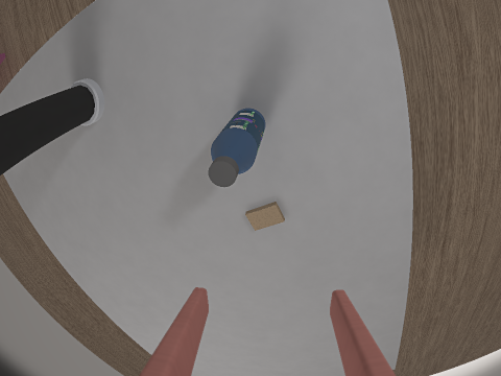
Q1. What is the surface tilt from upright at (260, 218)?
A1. Roughly 90°

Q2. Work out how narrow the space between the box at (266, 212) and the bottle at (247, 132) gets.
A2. Roughly 123 mm

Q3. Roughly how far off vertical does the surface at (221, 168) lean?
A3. Roughly 90°

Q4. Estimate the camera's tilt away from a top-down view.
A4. Roughly 31°

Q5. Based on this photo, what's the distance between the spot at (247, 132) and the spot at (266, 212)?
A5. Roughly 207 mm

